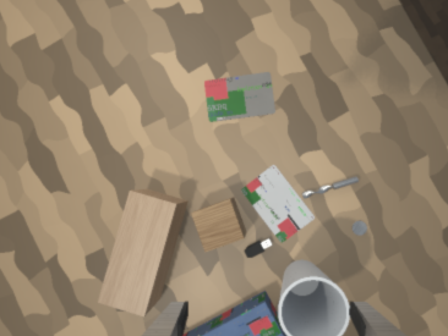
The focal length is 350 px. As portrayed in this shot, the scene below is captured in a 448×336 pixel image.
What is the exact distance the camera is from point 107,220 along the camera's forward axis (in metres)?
0.463

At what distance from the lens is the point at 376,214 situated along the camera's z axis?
0.420 metres

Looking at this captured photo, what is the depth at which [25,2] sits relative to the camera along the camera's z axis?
0.488 m

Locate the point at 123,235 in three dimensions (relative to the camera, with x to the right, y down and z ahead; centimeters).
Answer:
(-11.3, 7.7, 40.0)

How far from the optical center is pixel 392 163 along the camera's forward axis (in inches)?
16.50

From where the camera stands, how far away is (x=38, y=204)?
476 millimetres

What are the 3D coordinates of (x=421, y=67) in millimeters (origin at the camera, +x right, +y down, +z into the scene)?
(248, -126, 419)

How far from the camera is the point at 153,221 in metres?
0.397

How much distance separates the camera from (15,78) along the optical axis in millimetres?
486

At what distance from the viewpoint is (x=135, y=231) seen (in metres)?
0.399

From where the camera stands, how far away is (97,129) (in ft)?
1.539
